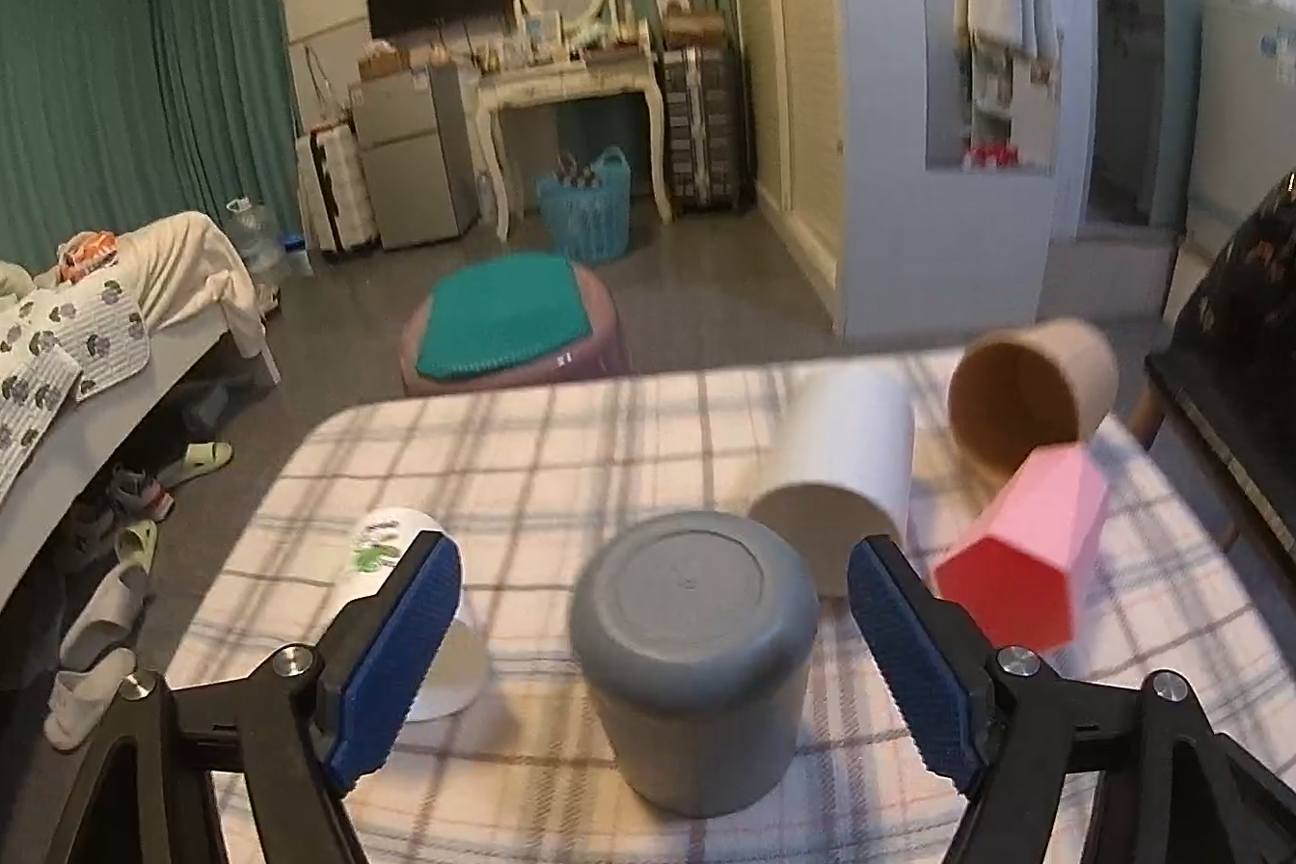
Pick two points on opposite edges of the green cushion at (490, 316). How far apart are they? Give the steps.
Physical size ≈ 18.6 cm
Endpoints: (423, 337), (577, 290)
Size in the image = √((577 - 423)² + (337 - 290)²) = 161 px
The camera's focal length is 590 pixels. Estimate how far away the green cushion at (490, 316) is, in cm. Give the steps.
Distance = focal length · physical size / size in the image = 590 · 18.6 / 161 = 68.2 cm
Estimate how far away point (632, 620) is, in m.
0.138
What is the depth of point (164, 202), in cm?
245.1
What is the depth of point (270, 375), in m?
1.531
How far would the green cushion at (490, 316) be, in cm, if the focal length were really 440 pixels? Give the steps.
Distance = focal length · physical size / size in the image = 440 · 18.6 / 161 = 50.8 cm
